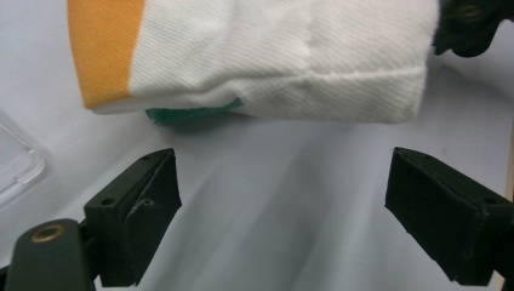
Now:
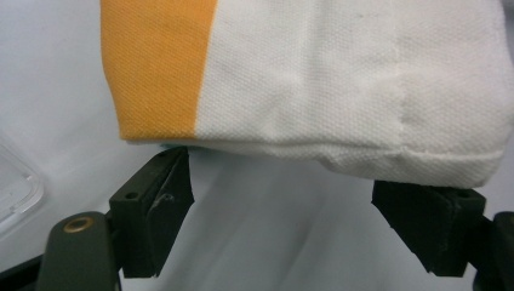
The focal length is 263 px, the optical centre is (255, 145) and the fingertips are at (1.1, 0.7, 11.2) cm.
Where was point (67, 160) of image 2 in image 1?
[67, 136]
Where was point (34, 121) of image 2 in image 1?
[34, 101]
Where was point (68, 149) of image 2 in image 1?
[67, 126]
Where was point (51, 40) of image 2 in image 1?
[47, 26]
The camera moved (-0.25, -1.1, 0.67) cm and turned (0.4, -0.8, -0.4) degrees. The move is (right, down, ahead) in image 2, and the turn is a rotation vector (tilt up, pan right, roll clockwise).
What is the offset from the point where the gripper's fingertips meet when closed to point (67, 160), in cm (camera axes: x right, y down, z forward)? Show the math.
Same point in image 1: (67, 136)
Lens distortion: small
Without the rotation = (67, 136) rotated by (-0.4, 0.8, 0.4) degrees = (73, 137)
Disparity in y = 137 - 160 = -23 px
Pixels from centre = 137 - 145 = -8 px
Depth = (focal length * move down - pixels from centre * move ahead) / disparity = (263 * (-1.1) - (-8) * 0.67) / (-23) = (-289.3 - (-5.36)) / (-23) = -283.94 / (-23) = 12.3 cm
Right of the camera = (x - centre x) * depth / focal length = (67 - 255) * 12.3 / 263 = -8.8 cm
Down from the camera = (y - centre y) * depth / focal length = (160 - 145) * 12.3 / 263 = 0.7 cm
From the fingertips = (right, down, depth) - fingertips = (-8.8, 0.7, 12.3) - (1.1, 0.7, 11.2) = (-9.9, 0.0, 1.1) cm
Would closing now pinch that exact spot? no
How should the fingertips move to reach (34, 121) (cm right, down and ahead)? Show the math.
Same point in image 1: (34, 101)
Lens distortion: small
Without the rotation = (34, 101) rotated by (-0.4, 0.8, 0.4) degrees = (41, 102)
Disparity in y = 102 - 121 = -19 px
Pixels from centre = 102 - 145 = -43 px
Depth = (focal length * move down - pixels from centre * move ahead) / disparity = (263 * (-1.1) - (-43) * 0.67) / (-19) = (-289.3 - (-28.81)) / (-19) = -260.49 / (-19) = 13.7 cm
Right of the camera ~ -11.7 cm
Down from the camera ~ -1.2 cm
From the fingertips = (right, down, depth) - fingertips = (-11.7, -1.2, 13.7) - (1.1, 0.7, 11.2) = (-12.8, -1.9, 2.5) cm
Would closing now pinch that exact spot? no
